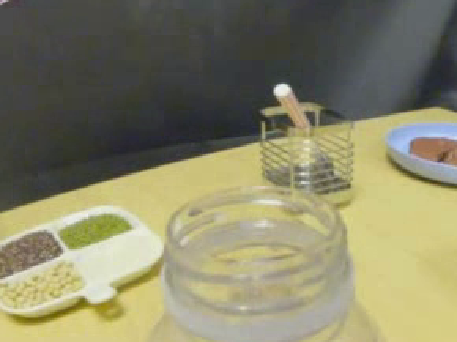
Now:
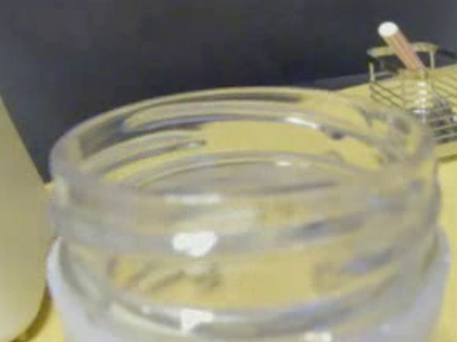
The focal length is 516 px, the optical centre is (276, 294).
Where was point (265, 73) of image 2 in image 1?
[158, 128]
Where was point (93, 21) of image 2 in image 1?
[6, 69]
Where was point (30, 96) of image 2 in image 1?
out of view
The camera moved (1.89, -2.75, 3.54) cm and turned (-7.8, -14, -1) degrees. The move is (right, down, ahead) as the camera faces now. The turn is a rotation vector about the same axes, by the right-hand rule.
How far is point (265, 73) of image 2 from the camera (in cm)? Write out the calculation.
Match in image 1: (158, 128)
Lens distortion: too large to triangulate
Depth by eye ≈ 66.8 cm
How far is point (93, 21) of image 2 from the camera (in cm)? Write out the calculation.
Match in image 1: (6, 69)
Lens distortion: too large to triangulate
Depth by eye ≈ 54.8 cm
